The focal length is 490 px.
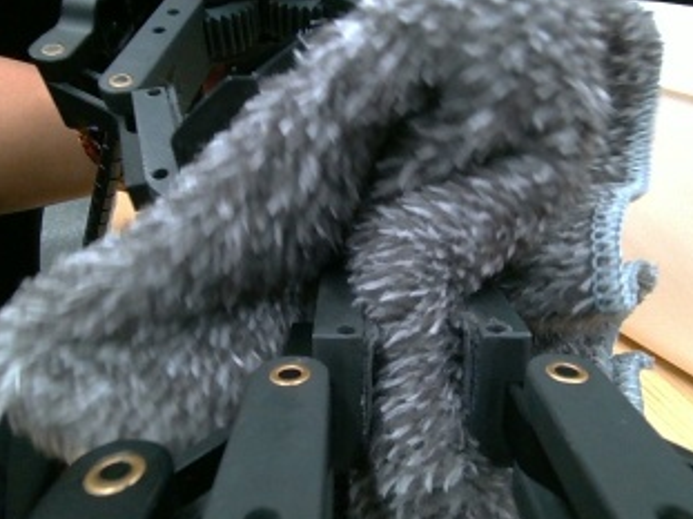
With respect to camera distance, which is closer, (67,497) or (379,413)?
(67,497)

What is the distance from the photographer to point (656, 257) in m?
0.24

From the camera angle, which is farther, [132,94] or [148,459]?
[132,94]

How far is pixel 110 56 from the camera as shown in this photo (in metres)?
0.13

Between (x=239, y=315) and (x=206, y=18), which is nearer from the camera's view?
(x=239, y=315)

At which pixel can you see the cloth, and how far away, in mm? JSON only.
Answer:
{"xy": [411, 361], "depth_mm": 78}

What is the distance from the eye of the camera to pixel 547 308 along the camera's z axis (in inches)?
3.60

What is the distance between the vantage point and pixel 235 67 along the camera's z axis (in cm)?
16.0

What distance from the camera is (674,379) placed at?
262 millimetres

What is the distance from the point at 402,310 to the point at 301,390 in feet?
0.07

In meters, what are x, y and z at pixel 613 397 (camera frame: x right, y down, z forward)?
(0.035, 0.018, 0.063)

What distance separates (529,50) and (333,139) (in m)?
0.04

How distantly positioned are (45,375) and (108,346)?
1.3cm

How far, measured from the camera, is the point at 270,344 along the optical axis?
0.09 meters

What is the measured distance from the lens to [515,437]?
0.07 metres

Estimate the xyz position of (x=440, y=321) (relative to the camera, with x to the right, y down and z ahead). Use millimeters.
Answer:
(15, 10, 79)

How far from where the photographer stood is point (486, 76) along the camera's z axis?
72 mm
